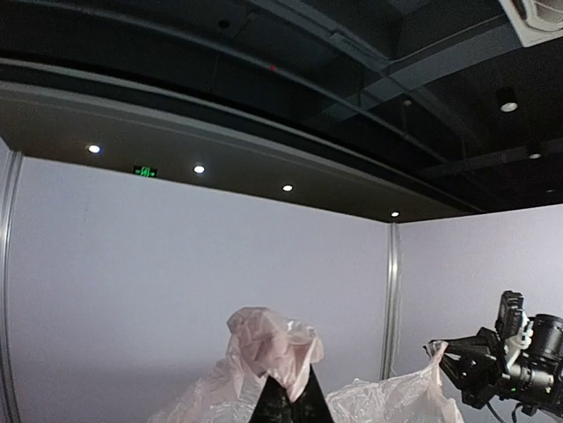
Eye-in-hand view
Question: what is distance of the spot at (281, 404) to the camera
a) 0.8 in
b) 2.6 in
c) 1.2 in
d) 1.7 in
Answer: b

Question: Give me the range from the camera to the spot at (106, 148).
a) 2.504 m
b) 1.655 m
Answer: a

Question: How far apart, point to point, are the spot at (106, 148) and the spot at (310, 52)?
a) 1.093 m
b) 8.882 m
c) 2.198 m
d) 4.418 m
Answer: c

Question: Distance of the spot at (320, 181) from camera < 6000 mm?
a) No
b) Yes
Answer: b

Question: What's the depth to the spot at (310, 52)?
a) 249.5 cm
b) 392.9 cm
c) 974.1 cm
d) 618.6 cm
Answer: a

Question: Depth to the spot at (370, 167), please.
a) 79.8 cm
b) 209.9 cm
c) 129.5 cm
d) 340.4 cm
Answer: d

